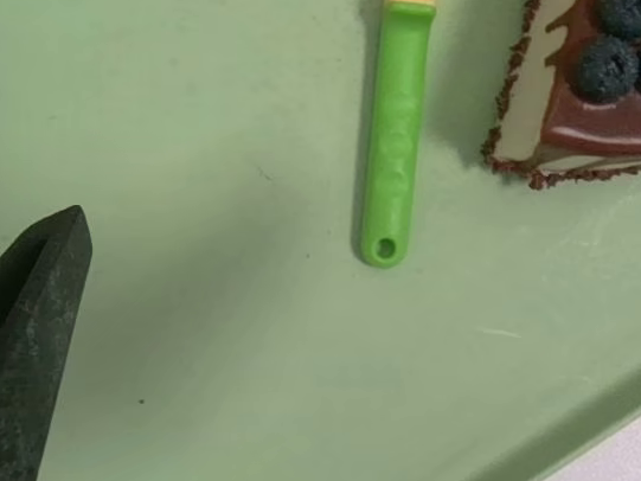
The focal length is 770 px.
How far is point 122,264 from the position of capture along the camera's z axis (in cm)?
23.2

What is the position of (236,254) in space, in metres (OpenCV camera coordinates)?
(-0.026, 0.004, 0.235)

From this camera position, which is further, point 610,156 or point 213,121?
point 213,121

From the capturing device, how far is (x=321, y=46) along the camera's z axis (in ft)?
0.765

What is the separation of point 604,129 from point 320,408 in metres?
0.117

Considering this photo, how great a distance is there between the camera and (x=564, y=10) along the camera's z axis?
20.2 centimetres

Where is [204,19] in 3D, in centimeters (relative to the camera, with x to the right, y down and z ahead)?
(-3.5, -6.6, 23.0)

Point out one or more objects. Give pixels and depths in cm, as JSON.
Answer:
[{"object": "cake", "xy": [621, 64], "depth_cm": 19.0}, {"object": "spoon", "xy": [398, 123], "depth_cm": 22.6}]

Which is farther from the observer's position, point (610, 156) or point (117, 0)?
point (117, 0)

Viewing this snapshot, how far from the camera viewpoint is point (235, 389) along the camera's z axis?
237mm

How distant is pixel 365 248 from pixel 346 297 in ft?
0.059

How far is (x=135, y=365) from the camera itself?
0.234 meters

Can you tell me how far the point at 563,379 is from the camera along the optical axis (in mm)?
244

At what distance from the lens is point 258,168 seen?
234mm

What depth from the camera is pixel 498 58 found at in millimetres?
237

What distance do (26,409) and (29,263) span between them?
2.1 centimetres

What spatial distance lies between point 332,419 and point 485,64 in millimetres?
120
